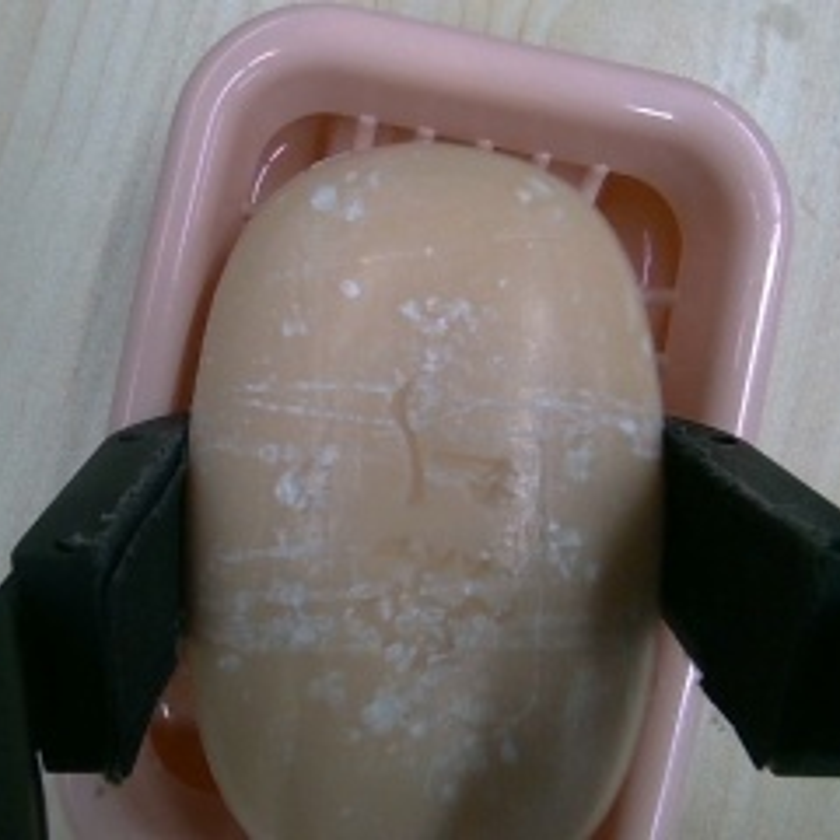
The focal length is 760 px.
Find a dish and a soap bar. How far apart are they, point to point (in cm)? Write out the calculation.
Dish: at (729, 211), depth ~ 10.3 cm
Soap bar: at (425, 474), depth ~ 7.5 cm
Offset in the image plane ~ 5.6 cm
Depth offset = 10.3 - 7.5 = 2.8 cm
Total distance = sqrt(offset in the image plane**2 + depth offset**2) = sqrt(5.6**2 + 2.8**2) = 6.3 cm
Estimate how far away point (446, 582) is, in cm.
7.5
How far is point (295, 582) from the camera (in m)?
0.076
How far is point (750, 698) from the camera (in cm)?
7.4
